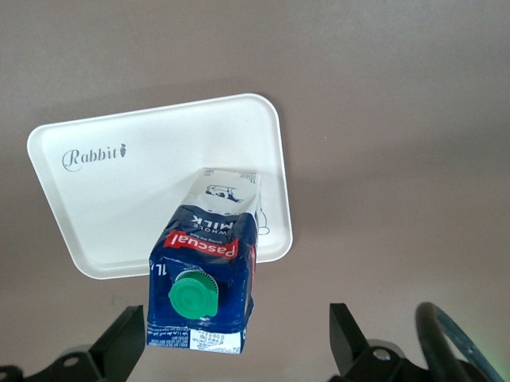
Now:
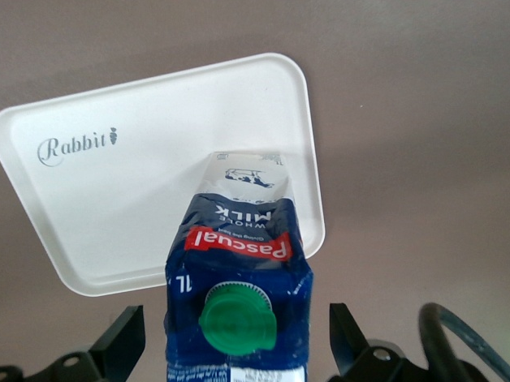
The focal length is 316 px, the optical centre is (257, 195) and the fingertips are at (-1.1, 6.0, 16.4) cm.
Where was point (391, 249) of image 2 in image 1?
[350, 256]
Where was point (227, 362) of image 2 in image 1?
[188, 325]
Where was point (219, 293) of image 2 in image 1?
[183, 278]
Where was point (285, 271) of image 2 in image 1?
[229, 265]
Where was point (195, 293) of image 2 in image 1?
[168, 276]
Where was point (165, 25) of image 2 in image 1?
[168, 67]
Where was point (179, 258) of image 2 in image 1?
[159, 252]
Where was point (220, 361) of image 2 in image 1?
[183, 324]
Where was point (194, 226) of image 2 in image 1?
[173, 230]
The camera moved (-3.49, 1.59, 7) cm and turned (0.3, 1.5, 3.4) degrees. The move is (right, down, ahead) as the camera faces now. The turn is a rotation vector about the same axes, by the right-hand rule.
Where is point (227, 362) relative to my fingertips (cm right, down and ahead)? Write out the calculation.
Same point in image 1: (188, 325)
Lens distortion: small
Without the rotation = (188, 325) rotated by (-0.3, -1.5, -3.4) degrees = (187, 332)
Shift in x = 187 − 227 = -40 px
Pixels from centre = 187 − 257 = -70 px
Depth = (focal length × move right − pixels from centre × move ahead) ÷ shift = (316 × (-3.49) − (-70) × 7) ÷ (-40) = (-1102.84 − (-490)) ÷ (-40) = -612.84 ÷ (-40) = 15.3 cm
Right of the camera ≈ -1.5 cm
Down from the camera ≈ 8.3 cm
From the fingertips = (right, down, depth) − fingertips = (-1.5, 8.3, 15.3) − (-1.1, 6.0, 16.4) = (-0.4, 2.3, -1.1) cm
Between the fingers? no
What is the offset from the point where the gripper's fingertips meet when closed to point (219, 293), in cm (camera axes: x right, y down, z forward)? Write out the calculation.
Same point in image 1: (183, 278)
Lens distortion: small
Without the rotation = (183, 278) rotated by (-0.3, -1.5, -3.4) degrees = (179, 285)
Shift in x = 179 − 219 = -40 px
Pixels from centre = 179 − 257 = -78 px
Depth = (focal length × move right − pixels from centre × move ahead) ÷ shift = (316 × (-3.49) − (-78) × 7) ÷ (-40) = (-1102.84 − (-546)) ÷ (-40) = -556.84 ÷ (-40) = 13.9 cm
Right of the camera = (x − centre x) × depth ÷ focal length = (219 − 257) × 13.9 ÷ 316 = -1.7 cm
Down from the camera = (y − centre y) × depth ÷ focal length = (293 − 195) × 13.9 ÷ 316 = 4.3 cm
From the fingertips = (right, down, depth) − fingertips = (-1.7, 4.3, 13.9) − (-1.1, 6.0, 16.4) = (-0.6, -1.7, -2.5) cm
Between the fingers? no
